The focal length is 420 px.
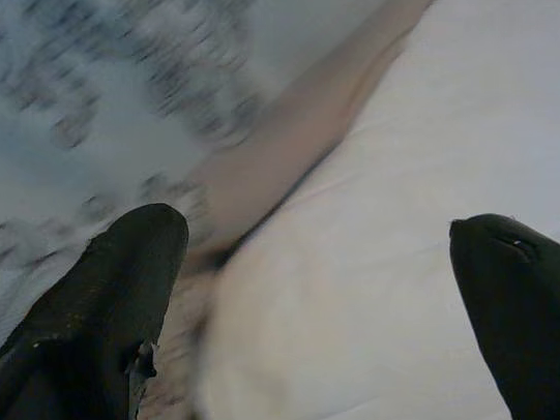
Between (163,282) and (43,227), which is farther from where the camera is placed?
(43,227)

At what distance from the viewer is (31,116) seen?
24.1 cm

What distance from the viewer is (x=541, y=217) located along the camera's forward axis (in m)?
0.34

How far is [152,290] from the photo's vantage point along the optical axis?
0.261ft

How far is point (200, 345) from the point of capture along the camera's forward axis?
0.32m

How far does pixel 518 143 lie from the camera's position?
0.42 meters

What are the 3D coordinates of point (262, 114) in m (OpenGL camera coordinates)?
(-0.017, 0.094, -0.412)

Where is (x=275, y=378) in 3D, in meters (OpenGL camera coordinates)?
(-0.003, -0.117, -0.297)

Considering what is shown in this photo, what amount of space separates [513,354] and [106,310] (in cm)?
7.1

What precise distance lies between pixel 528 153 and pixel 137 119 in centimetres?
36.1

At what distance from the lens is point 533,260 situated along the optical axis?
7.4cm

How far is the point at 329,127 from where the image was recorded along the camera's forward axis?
0.48m

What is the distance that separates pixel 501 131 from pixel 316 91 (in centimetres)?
20.6

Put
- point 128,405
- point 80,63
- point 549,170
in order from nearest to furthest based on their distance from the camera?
point 128,405
point 80,63
point 549,170

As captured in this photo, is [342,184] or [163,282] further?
[342,184]

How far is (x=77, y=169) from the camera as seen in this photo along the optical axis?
0.27 m

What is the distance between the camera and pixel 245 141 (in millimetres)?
394

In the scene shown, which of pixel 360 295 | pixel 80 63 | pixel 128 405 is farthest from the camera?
pixel 360 295

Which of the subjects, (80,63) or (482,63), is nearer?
(80,63)

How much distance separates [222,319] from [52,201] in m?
0.15

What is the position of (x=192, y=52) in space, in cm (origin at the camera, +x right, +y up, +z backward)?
(-7.0, 12.6, -33.4)

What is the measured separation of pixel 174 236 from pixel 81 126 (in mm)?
206

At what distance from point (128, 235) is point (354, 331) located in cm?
25.3
